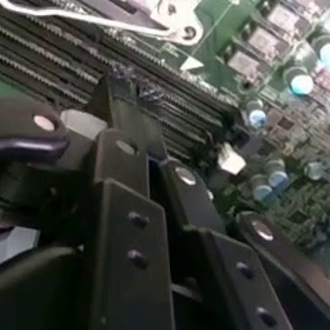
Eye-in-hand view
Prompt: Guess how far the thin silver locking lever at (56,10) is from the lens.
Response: Depth: 19.1 cm.

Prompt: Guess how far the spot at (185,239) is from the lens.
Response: Depth: 10.5 cm.

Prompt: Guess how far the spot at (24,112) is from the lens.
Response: Depth: 10.8 cm.

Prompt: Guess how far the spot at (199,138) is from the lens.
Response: Depth: 22.7 cm.

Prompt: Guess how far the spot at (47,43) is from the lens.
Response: Depth: 19.7 cm.

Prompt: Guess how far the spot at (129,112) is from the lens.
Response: Depth: 14.2 cm.

